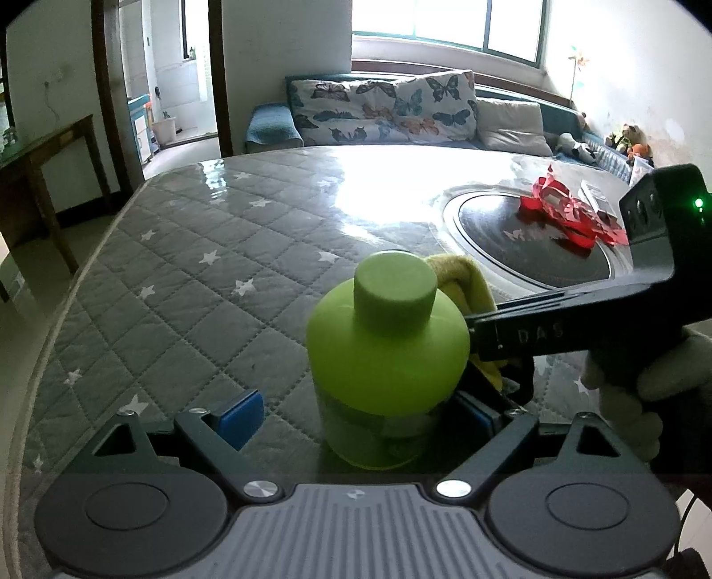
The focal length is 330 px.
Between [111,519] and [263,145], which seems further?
[263,145]

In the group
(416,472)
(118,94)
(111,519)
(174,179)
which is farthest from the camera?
(118,94)

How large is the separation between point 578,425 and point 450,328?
0.055 m

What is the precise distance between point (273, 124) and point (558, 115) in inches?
81.65

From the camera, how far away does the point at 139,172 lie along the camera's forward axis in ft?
5.729

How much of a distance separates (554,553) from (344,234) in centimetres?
33.0

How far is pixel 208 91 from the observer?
266.8cm

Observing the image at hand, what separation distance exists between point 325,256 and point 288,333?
99 mm

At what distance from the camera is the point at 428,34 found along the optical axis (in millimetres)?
1936

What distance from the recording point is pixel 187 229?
35.0 centimetres

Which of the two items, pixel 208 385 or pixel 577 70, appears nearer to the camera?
pixel 208 385

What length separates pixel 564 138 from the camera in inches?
69.99

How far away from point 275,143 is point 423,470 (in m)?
1.213

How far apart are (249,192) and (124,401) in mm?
322

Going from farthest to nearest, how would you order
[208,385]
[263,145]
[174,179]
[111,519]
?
[263,145] → [174,179] → [208,385] → [111,519]

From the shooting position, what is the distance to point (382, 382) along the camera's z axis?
4.05 inches

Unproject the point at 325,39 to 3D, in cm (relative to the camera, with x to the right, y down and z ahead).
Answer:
(-18.0, -156.5, 139.6)

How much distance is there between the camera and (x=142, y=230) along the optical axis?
35.4 centimetres

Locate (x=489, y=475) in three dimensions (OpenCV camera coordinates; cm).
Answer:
(3.0, 3.6, 6.4)

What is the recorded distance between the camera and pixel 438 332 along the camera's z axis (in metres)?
0.109

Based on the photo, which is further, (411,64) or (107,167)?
(411,64)

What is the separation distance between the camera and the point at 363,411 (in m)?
0.106

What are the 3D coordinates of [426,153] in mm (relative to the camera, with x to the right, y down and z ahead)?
(130, -300, 559)
